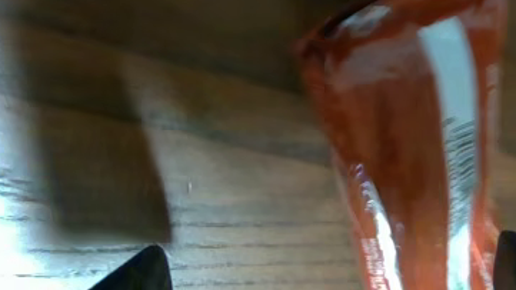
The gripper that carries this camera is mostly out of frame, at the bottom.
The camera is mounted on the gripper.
The orange snack packet lies to the gripper's right.
For pointing at the orange snack packet, the required shift in the wrist image is up.
For the fingertips to be even with the orange snack packet, the arm must advance 1.9 centimeters.
